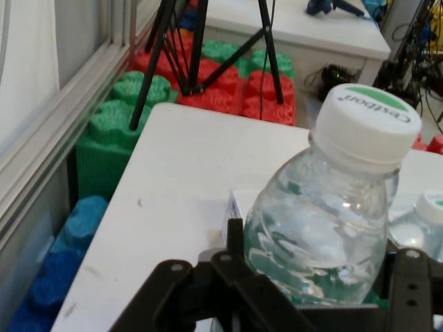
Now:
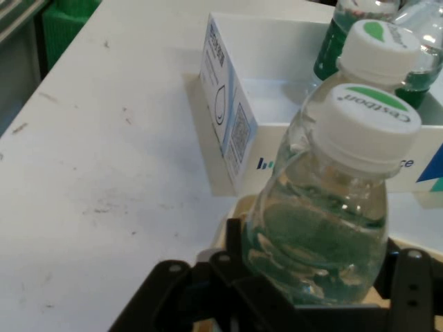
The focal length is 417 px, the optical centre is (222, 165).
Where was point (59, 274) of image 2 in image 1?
out of view
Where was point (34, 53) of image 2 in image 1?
[64, 165]
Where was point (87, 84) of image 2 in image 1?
[125, 253]
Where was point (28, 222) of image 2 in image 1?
out of view
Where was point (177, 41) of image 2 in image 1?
[200, 191]
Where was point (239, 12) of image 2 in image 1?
[253, 150]
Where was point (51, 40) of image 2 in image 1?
[83, 164]
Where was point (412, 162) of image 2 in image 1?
out of view
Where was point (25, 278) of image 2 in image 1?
out of view
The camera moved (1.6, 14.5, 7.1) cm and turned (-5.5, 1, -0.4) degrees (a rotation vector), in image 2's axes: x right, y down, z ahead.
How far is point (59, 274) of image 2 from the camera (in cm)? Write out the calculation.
In image 1: out of view, so can't triangulate
Estimated depth ≈ 28.9 cm
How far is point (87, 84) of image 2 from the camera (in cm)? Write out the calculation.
In image 1: (125, 253)
Lens distortion: small
Corrected for the turn = (125, 253) rotated by (5.5, -1, 0.4) degrees = (118, 211)
Shift in y = 211 − 84 = 127 px
Pixels from centre = 211 − 165 = 46 px
Depth = (focal length × move down − pixels from centre × move ahead) / shift = (417 × 14.5 − 46 × 7.1) / 127 = (6046.5 − 326.6) / 127 = 5719.9 / 127 = 45.0 cm
